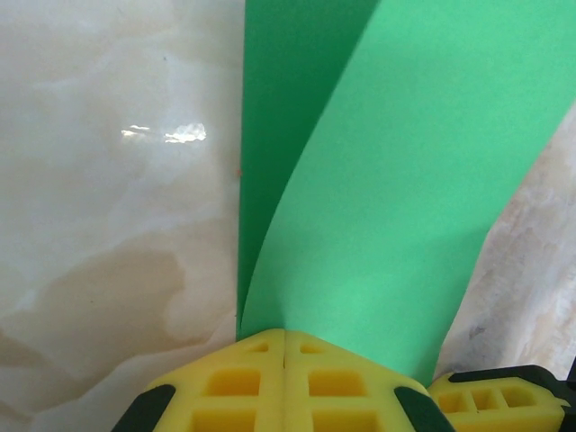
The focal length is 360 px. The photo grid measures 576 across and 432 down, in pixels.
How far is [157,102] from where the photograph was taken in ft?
0.206

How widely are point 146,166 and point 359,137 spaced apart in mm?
53

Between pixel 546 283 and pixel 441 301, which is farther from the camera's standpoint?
pixel 546 283

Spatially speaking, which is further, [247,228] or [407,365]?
[407,365]

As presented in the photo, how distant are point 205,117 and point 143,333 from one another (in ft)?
0.149

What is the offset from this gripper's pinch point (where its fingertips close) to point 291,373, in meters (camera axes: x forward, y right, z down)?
(-0.026, 0.001, -0.004)

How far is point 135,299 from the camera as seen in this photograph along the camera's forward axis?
0.070m

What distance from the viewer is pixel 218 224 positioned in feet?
0.248

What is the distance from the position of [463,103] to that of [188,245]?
0.095 metres

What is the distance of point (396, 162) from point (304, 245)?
0.037 metres

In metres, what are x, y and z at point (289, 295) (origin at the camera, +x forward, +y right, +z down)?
(0.091, 0.002, 0.020)

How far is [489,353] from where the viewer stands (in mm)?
180

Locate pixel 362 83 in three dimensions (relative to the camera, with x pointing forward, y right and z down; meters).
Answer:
(0.086, 0.020, -0.033)

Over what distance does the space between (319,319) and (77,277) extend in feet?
0.205

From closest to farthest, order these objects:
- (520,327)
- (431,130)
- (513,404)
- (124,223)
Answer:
(124,223)
(431,130)
(513,404)
(520,327)

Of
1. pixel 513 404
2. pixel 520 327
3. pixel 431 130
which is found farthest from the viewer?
pixel 520 327

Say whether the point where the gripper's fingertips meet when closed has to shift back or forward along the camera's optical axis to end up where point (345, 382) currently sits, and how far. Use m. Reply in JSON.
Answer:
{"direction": "back", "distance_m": 0.022}

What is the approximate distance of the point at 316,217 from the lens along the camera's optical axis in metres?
0.089

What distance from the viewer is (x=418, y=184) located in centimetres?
11.0

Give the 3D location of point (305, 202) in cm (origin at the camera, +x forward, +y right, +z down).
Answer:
(8.6, 0.6, -0.4)

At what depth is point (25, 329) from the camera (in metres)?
0.060

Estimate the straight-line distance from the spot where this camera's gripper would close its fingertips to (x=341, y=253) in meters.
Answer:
0.030

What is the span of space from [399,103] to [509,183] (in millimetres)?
81

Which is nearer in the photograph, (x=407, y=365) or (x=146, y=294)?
(x=146, y=294)

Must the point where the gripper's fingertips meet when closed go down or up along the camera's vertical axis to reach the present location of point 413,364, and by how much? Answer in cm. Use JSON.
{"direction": "down", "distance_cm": 2.3}

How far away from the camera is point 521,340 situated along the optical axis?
7.96 inches

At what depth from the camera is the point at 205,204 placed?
0.073m
